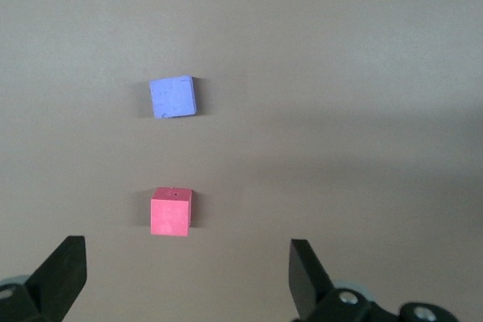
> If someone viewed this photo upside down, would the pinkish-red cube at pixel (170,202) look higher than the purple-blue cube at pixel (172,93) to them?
yes
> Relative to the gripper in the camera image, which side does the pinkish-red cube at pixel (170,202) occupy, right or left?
left
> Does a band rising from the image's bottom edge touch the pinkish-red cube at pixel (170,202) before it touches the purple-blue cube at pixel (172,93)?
yes
